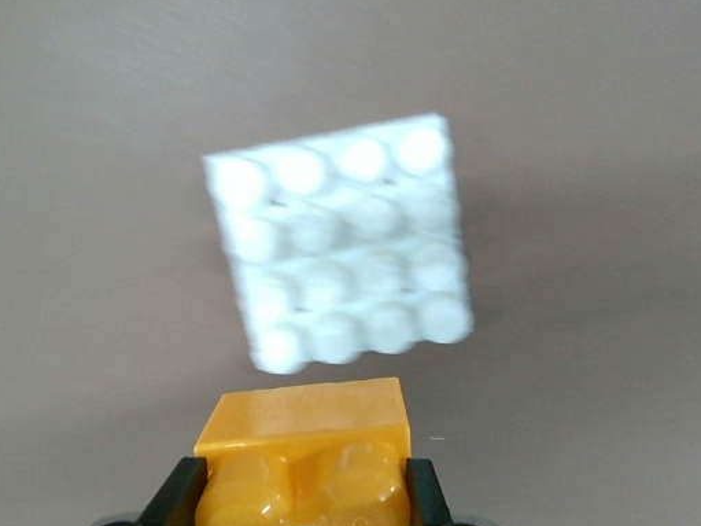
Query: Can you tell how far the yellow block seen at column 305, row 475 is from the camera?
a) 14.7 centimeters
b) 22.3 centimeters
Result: a
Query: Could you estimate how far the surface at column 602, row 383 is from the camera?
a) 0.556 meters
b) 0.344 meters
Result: b
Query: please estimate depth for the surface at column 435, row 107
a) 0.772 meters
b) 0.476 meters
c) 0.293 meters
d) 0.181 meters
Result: c
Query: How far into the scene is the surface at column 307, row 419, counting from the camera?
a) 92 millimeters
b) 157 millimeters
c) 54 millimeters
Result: b
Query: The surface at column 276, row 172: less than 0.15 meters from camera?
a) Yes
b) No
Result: b
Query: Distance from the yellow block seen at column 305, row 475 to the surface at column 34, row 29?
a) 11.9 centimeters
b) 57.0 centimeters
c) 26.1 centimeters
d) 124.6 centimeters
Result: c
